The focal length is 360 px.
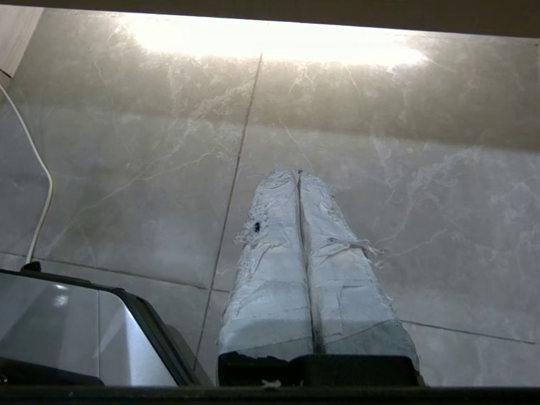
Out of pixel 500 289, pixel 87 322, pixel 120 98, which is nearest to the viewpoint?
pixel 87 322

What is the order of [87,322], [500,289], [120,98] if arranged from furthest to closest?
[120,98] > [500,289] > [87,322]

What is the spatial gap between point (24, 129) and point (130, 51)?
0.931ft

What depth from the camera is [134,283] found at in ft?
2.08

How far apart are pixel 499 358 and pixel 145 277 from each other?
582mm

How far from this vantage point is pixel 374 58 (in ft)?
2.50

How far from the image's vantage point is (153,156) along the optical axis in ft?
2.36

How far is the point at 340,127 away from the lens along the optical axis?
71.0cm

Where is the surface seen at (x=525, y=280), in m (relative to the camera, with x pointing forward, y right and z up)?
(0.584, 0.411, -0.125)

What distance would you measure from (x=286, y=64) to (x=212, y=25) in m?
0.21

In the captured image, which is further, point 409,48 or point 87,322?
point 409,48

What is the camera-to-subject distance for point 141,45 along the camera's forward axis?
2.687 feet

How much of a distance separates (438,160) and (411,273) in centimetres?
21.8

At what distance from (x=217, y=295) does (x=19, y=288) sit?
0.29m

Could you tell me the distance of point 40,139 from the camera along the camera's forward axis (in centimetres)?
75.4

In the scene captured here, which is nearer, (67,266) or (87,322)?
(87,322)

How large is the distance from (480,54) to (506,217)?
0.35m

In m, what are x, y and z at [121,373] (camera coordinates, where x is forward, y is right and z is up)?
(0.365, -0.151, -0.174)

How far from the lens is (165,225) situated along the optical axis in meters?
0.67

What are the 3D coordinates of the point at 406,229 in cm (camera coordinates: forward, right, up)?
(63.0, 23.7, -4.6)

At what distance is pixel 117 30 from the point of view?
2.752 feet

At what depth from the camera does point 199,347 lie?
590mm
